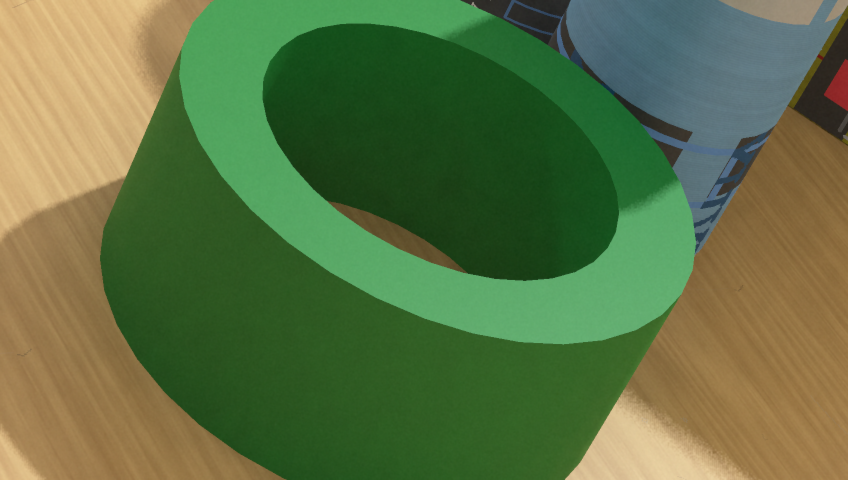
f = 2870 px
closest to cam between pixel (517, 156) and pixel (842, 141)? Pixel (517, 156)
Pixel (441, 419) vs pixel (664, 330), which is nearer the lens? Pixel (441, 419)
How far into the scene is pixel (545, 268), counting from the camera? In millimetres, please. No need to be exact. Approx. 600mm
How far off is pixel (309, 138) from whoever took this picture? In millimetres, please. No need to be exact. Approx. 605mm
